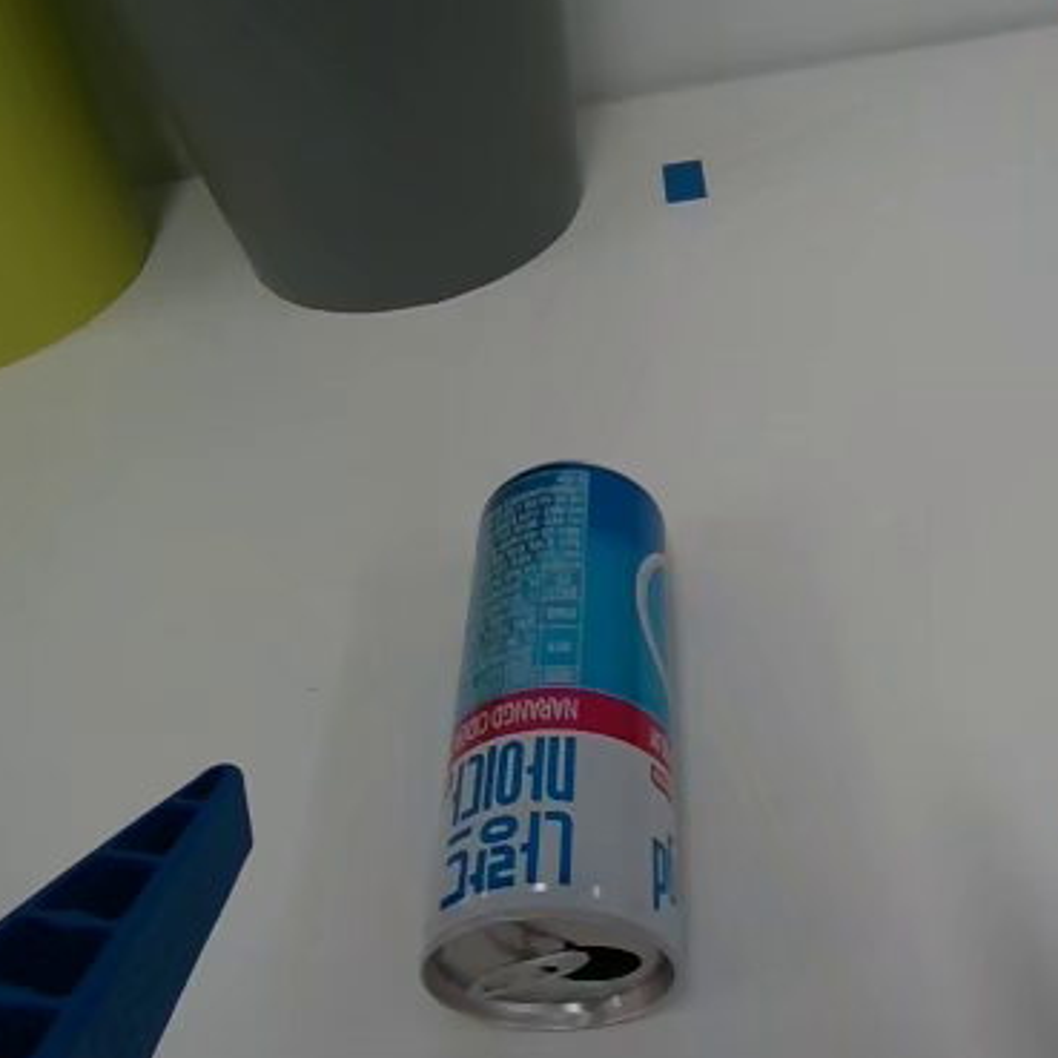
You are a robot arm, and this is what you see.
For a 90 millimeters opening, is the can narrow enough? Yes.
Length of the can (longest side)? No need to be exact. 136 millimeters.
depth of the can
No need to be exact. 231 millimeters.
